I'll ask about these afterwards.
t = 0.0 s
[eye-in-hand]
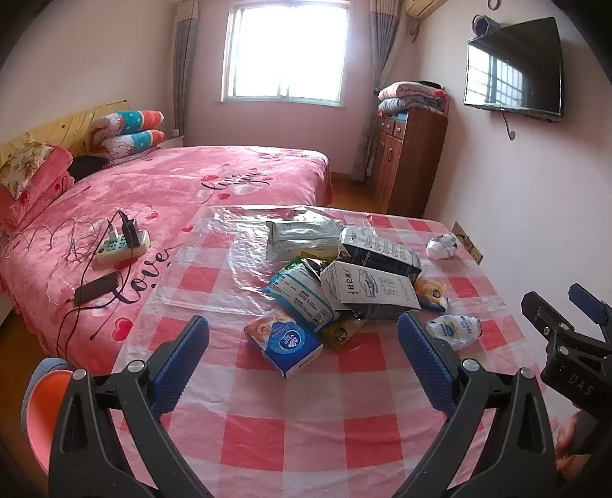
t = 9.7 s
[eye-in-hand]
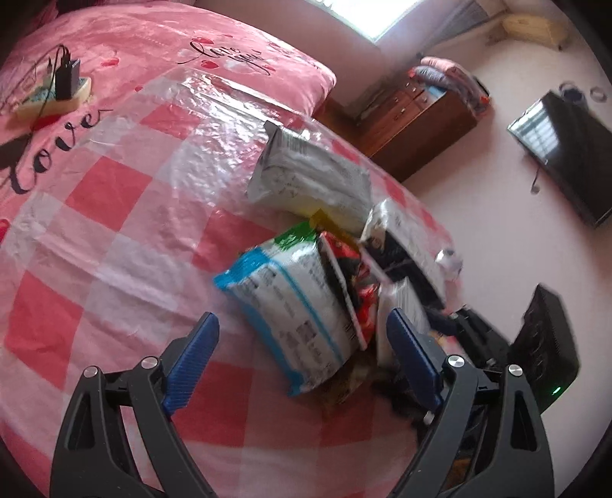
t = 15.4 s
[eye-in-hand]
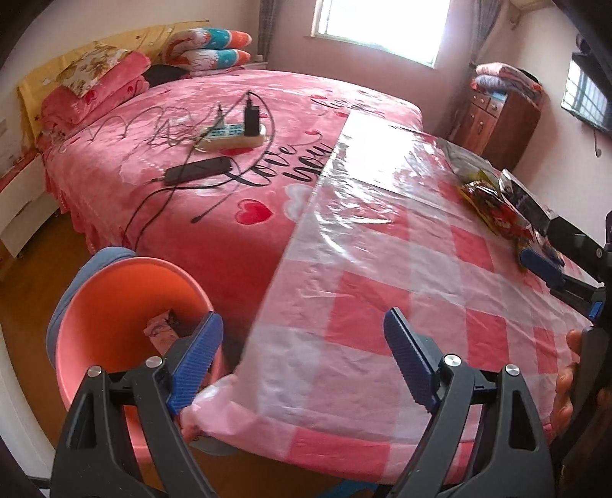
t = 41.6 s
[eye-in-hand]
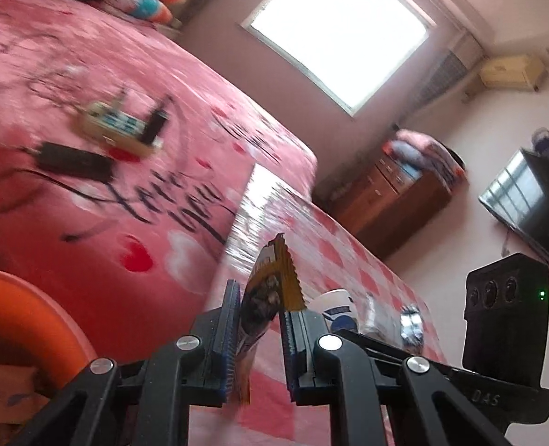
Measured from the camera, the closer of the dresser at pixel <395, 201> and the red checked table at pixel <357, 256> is the red checked table.
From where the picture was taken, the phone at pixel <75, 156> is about 14.2 inches away.
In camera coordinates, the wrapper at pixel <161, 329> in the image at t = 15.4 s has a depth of 11.1 inches.
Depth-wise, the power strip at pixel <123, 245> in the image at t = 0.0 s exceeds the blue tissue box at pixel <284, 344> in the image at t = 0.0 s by 10.9 inches.
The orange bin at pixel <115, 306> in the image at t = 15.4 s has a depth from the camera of 9.1 inches.
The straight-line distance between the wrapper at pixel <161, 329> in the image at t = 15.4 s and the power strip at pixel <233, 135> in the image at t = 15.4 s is 17.0 inches.
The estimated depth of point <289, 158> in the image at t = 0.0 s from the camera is 53.1 inches.
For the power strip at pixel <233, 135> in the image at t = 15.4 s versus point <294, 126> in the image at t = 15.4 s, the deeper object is point <294, 126> in the image at t = 15.4 s.
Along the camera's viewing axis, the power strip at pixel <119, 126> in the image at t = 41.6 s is 18.6 inches out.
